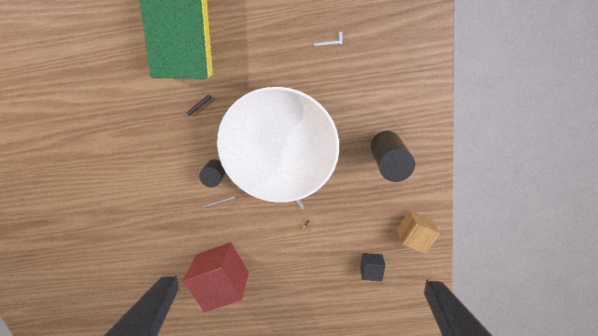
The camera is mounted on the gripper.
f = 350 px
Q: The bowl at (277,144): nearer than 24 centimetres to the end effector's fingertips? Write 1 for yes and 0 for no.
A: 0
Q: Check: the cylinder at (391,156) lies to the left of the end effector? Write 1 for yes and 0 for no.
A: 0
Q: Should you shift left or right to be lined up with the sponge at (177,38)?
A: left
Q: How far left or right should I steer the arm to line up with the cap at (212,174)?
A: left 11.5 centimetres
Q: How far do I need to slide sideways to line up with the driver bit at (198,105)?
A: left 13.0 centimetres
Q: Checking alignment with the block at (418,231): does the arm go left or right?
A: right
